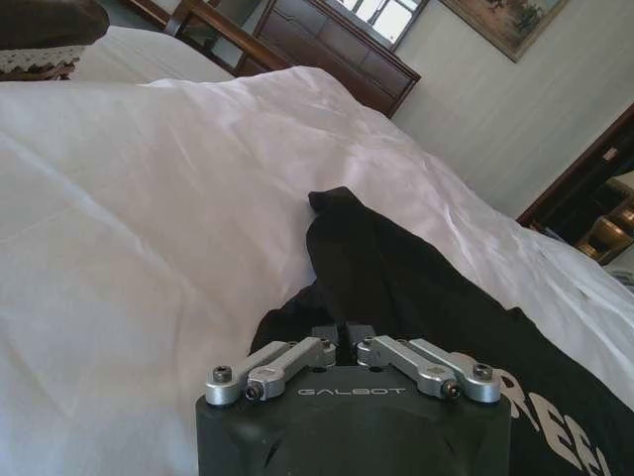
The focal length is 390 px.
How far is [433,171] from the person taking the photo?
3.598 feet

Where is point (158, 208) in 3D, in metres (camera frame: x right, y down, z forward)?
(-0.082, -0.017, 0.200)

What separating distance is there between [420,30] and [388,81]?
599 mm

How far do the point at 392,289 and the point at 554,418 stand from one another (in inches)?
6.44

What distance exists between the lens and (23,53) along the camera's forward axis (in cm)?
25.8

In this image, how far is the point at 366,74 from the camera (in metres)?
2.600

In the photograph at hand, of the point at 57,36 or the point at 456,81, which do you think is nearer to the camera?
the point at 57,36

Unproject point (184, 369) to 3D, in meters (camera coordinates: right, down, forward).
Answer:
(-0.052, 0.049, 0.151)

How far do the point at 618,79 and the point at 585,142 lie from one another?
46.4 cm

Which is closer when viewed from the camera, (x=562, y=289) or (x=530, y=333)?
(x=530, y=333)

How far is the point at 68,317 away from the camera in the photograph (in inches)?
5.16

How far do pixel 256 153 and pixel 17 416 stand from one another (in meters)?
0.301

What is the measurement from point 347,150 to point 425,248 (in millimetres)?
292

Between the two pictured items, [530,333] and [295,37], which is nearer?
[530,333]

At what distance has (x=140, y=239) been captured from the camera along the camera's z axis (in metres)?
0.177

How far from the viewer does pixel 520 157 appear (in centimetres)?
315.2

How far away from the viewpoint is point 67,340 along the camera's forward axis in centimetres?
12.6

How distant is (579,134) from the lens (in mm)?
3034

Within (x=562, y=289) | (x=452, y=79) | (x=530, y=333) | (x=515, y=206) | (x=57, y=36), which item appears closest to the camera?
(x=57, y=36)

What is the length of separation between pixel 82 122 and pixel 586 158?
11.804 ft

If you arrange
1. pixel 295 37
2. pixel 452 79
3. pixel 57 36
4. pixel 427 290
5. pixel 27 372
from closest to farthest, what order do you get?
1. pixel 27 372
2. pixel 57 36
3. pixel 427 290
4. pixel 295 37
5. pixel 452 79

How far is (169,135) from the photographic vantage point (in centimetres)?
26.3

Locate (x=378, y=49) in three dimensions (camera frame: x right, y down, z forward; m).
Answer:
(0.393, -1.258, 2.531)
